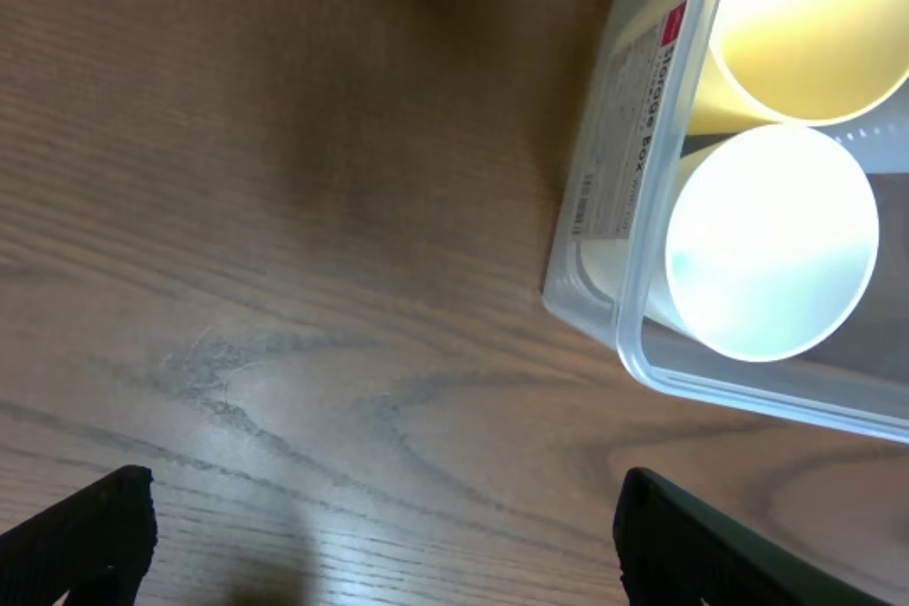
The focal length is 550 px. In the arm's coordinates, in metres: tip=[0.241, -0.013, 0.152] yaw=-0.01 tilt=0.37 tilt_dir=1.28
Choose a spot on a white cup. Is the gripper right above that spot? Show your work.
White cup: pixel (771, 234)
Spot straight below the gripper: (338, 343)
Gap right in the image ≈ 0.144 m
Gap up in the image ≈ 0.050 m
Image right, in the arm's axes = (cos(yaw), sin(yaw)) = (cos(-0.01), sin(-0.01)) = (1.000, -0.010)
Image up, in the arm's axes = (-sin(yaw), cos(yaw)) = (0.010, 1.000)
Move = gap right × image right + gap up × image up = 0.144 × (1.000, -0.010) + 0.050 × (0.010, 1.000) = (0.144, 0.049) m
Goal = tip + move = (0.241, -0.013) + (0.144, 0.049) = (0.385, 0.036) m
Length of the move = √(0.144² + 0.049²) = 0.152 m
Lined up (within 0.02 m)? 0.152 ≥ 0.02, so no
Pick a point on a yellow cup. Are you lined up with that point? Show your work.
Yellow cup: pixel (808, 58)
Spot straight below the gripper: (338, 343)
Gap right in the image ≈ 0.164 m
Gap up in the image ≈ 0.114 m
Image right, in the arm's axes = (cos(yaw), sin(yaw)) = (cos(-0.01), sin(-0.01)) = (1.000, -0.010)
Image up, in the arm's axes = (-sin(yaw), cos(yaw)) = (0.010, 1.000)
Move = gap right × image right + gap up × image up = 0.164 × (1.000, -0.010) + 0.114 × (0.010, 1.000) = (0.165, 0.112) m
Goal = tip + move = (0.241, -0.013) + (0.165, 0.112) = (0.406, 0.099) m
Length of the move = √(0.165² + 0.112²) = 0.199 m
Lined up (within 0.02 m)? 0.199 ≥ 0.02, so no
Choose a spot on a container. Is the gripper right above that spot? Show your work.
Container: pixel (839, 388)
Spot straight below the gripper: (338, 343)
Gap right in the image ≈ 0.265 m
Gap up in the image ≈ -0.025 m
Image right, in the arm's axes = (cos(yaw), sin(yaw)) = (cos(-0.01), sin(-0.01)) = (1.000, -0.010)
Image up, in the arm's axes = (-sin(yaw), cos(yaw)) = (0.010, 1.000)
Move = gap right × image right + gap up × image up = 0.265 × (1.000, -0.010) + (-0.025) × (0.010, 1.000) = (0.265, -0.028) m
Goal = tip + move = (0.241, -0.013) + (0.265, -0.028) = (0.506, -0.041) m
Length of the move = √(0.265² + (-0.028)²) = 0.266 m
Lined up (within 0.02 m)? 0.266 ≥ 0.02, so no
